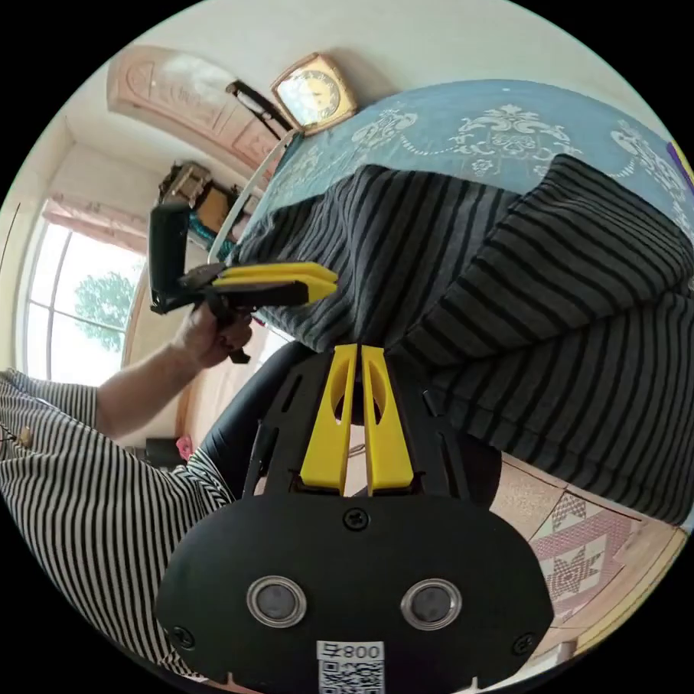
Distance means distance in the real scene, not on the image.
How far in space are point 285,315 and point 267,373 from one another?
0.13 meters

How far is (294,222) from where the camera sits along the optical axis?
544 millimetres

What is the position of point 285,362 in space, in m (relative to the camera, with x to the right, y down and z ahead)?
(-0.129, 0.031, 0.434)

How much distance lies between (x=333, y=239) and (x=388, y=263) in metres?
0.18

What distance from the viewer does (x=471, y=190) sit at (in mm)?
237

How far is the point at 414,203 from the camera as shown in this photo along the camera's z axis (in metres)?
0.29

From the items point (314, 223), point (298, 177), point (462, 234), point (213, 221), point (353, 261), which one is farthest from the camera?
point (213, 221)

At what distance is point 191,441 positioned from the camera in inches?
106.98

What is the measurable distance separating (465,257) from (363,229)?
170 mm

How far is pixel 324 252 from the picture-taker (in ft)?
1.43

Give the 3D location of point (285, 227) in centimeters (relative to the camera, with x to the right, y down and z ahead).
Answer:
(-18.2, -34.5, 55.5)

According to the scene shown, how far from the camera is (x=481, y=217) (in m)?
0.23

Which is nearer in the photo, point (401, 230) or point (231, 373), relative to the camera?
point (401, 230)

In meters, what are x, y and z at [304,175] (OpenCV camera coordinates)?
(-0.185, -0.714, 0.723)

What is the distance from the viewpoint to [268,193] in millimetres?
890

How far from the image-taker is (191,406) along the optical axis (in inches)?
112.86

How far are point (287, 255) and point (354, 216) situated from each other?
0.26 meters

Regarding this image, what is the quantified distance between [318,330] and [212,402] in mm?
2627

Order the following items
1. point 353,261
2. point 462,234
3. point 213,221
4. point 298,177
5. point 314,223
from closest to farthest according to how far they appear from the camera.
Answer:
point 462,234, point 353,261, point 314,223, point 298,177, point 213,221

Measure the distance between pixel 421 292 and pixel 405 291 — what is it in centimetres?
2.4

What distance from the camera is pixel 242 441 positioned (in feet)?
1.19

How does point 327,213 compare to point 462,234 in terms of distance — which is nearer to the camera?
point 462,234

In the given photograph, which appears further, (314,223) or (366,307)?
(314,223)
